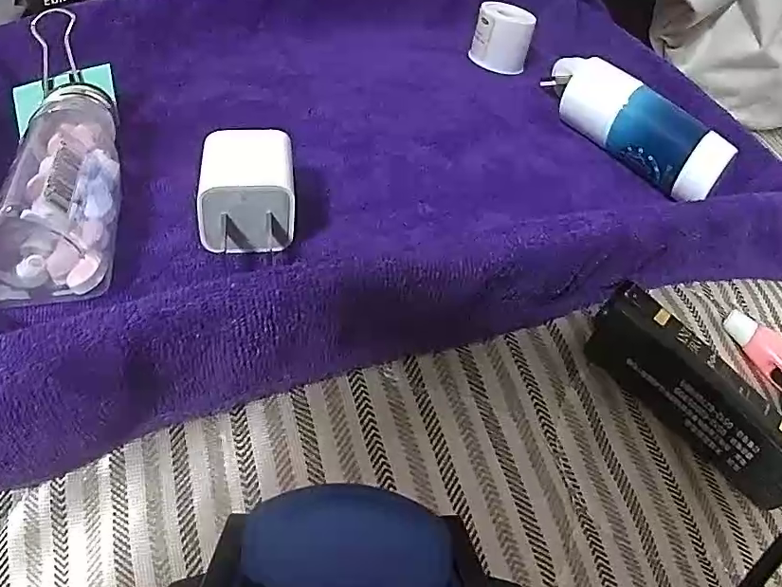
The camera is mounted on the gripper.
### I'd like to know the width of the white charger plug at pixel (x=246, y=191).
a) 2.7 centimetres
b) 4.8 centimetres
a) 2.7 centimetres

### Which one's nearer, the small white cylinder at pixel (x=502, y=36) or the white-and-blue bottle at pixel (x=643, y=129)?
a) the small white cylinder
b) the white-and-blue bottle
b) the white-and-blue bottle

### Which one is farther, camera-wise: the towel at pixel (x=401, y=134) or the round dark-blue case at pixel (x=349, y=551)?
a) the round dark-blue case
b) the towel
b) the towel

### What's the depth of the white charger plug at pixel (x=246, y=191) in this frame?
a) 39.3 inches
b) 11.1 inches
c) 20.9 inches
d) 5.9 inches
d) 5.9 inches

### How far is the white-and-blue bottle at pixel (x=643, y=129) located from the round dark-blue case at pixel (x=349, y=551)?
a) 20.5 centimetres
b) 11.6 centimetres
a) 20.5 centimetres

